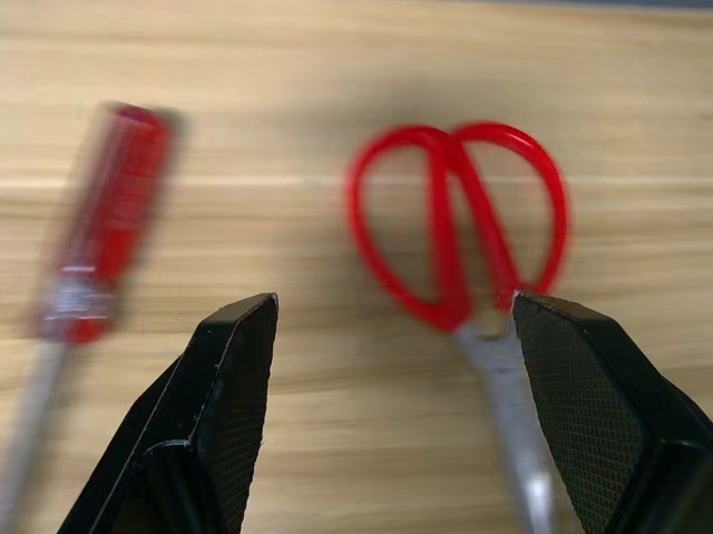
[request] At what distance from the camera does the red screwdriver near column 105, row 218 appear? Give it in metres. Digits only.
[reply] 0.152
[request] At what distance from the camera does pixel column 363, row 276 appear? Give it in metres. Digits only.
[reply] 0.158
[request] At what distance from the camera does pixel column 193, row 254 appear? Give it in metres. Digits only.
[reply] 0.156
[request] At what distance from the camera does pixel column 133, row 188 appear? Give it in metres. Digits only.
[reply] 0.158
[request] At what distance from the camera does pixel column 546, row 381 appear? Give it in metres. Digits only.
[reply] 0.086
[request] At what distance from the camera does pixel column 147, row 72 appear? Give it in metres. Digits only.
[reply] 0.175
